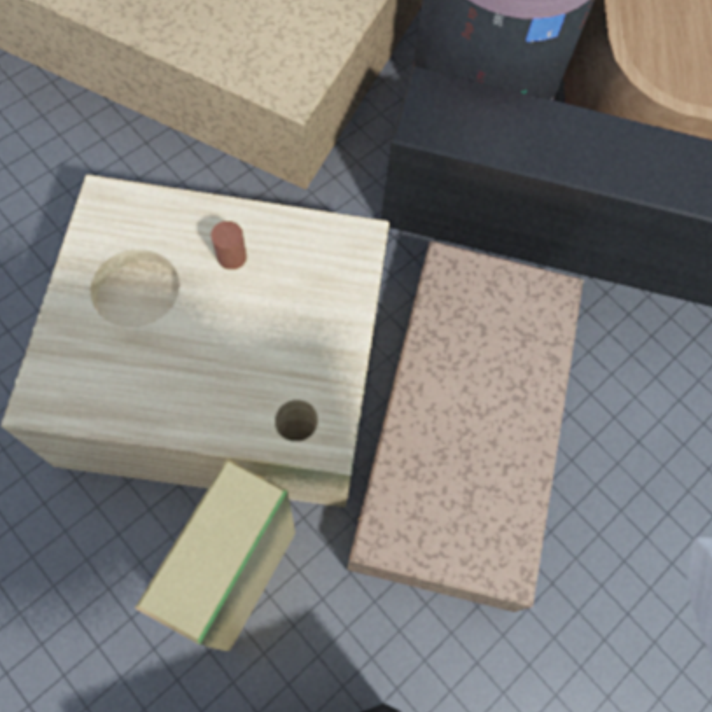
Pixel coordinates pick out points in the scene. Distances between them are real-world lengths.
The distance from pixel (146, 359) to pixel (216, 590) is 6.8 centimetres.
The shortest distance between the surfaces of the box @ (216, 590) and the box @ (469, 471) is 1.8 centimetres.
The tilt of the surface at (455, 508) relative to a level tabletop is 0°.
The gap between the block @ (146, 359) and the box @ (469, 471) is 0.5 centimetres.
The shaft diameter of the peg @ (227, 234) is 0.9 centimetres.
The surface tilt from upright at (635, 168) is 90°.
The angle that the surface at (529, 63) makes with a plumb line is 0°.
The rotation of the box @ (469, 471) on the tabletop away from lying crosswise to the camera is 76°.
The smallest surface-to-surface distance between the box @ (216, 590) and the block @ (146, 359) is 0.4 centimetres.
